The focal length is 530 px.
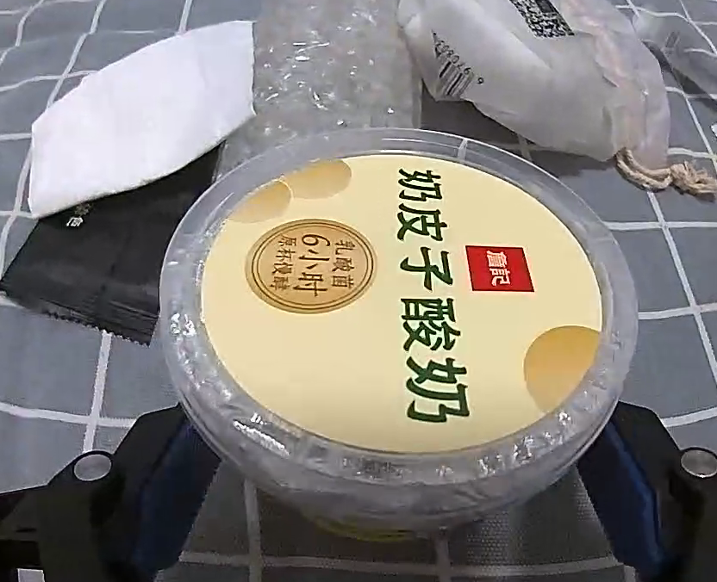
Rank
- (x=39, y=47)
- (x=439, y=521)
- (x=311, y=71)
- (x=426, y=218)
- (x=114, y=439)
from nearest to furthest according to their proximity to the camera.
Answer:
(x=439, y=521), (x=426, y=218), (x=114, y=439), (x=311, y=71), (x=39, y=47)

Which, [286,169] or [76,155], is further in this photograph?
[76,155]

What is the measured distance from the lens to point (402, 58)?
0.555ft

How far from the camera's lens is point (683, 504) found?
0.220 ft

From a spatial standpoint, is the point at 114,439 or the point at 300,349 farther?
the point at 114,439

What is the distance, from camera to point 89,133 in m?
0.173

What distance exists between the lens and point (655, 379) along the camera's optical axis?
5.70 inches

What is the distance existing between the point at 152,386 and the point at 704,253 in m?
0.197

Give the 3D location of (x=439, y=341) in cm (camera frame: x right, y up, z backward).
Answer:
(1.3, -0.8, -8.2)

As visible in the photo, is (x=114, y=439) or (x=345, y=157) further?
(x=114, y=439)

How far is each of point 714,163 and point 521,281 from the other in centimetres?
17.3

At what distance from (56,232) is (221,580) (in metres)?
0.126

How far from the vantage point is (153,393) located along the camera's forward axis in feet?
0.478

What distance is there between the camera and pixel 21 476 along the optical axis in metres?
0.128

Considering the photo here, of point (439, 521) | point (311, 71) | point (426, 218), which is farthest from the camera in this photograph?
point (311, 71)

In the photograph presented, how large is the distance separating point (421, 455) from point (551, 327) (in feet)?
0.102

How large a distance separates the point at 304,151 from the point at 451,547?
104 mm

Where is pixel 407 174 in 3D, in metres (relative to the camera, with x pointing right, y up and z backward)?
(0.010, 0.024, -0.108)

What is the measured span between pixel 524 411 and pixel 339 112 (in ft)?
0.374

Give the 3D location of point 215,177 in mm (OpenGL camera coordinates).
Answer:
(-47, 36, -165)

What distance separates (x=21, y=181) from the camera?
0.175 metres

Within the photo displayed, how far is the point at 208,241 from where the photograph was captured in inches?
3.71

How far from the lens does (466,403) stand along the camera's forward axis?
7.6 cm
